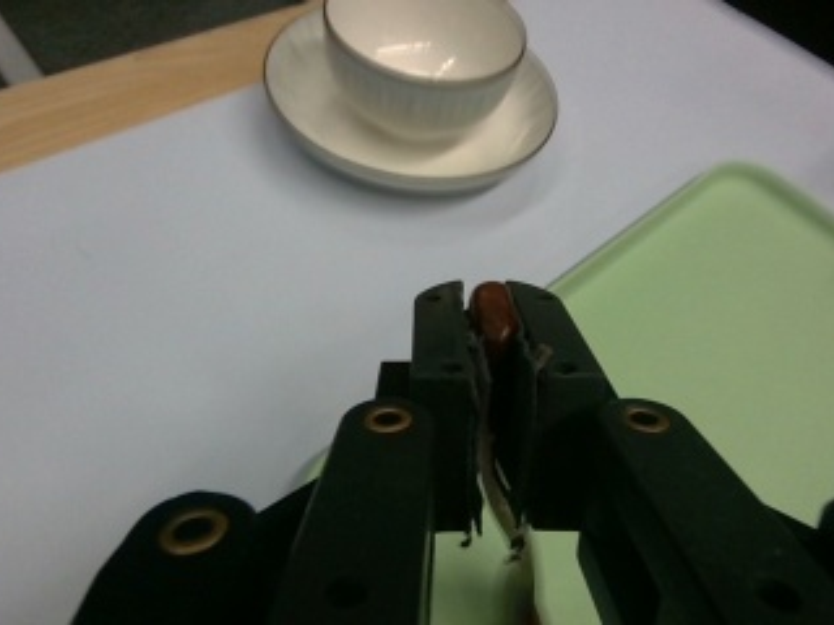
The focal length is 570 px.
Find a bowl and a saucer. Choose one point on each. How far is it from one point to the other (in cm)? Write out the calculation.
Bowl: at (423, 55), depth ≈ 35.8 cm
Saucer: at (405, 165), depth ≈ 33.2 cm
Difference in the image plane ≈ 7.7 cm
Depth difference = 35.8 - 33.2 = 2.6 cm
Straight-line distance = √(difference in the image plane² + depth difference²) = √(7.7² + 2.6²) = 8.1 cm
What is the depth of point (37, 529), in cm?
21.1
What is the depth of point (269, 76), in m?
0.326
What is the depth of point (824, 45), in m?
0.567
